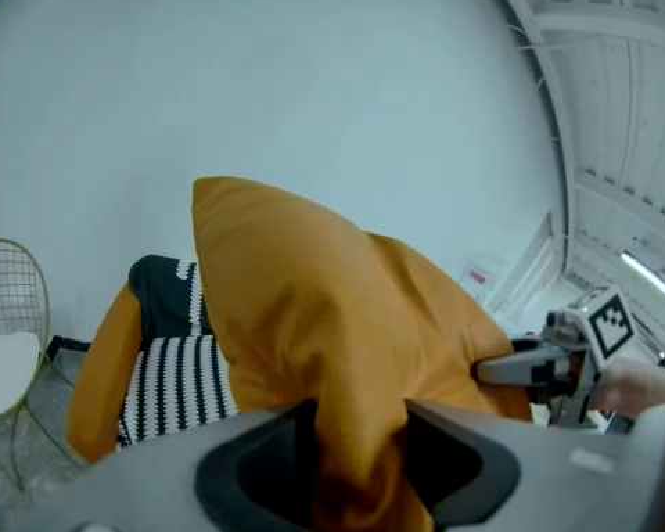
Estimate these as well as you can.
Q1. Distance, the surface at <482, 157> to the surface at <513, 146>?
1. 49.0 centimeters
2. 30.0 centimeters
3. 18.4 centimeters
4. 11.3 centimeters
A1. 1

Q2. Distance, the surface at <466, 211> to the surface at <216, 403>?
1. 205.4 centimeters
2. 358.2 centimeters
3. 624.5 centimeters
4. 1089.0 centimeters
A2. 1

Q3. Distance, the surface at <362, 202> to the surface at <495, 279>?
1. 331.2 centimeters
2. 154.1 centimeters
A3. 2

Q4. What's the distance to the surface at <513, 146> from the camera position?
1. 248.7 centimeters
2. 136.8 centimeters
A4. 2

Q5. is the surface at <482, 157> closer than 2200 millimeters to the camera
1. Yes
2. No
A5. 1

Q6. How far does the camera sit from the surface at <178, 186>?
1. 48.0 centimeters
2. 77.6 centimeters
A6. 2

